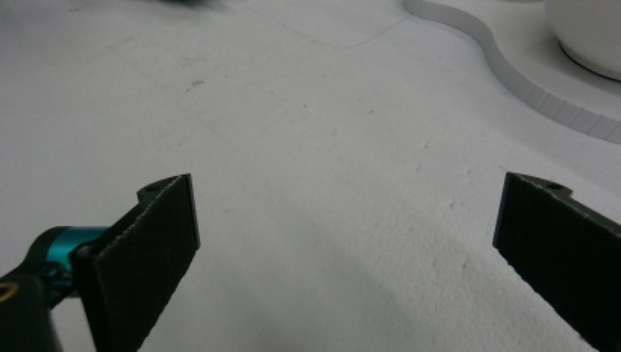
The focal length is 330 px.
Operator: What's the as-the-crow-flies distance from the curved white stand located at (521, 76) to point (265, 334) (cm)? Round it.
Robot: 22 centimetres
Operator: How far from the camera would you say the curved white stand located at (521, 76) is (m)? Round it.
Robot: 0.22 metres
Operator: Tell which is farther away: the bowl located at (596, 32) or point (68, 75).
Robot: point (68, 75)
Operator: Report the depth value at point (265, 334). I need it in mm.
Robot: 133 millimetres
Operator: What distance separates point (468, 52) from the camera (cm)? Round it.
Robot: 26 centimetres
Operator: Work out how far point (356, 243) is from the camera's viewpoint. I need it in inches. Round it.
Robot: 6 inches
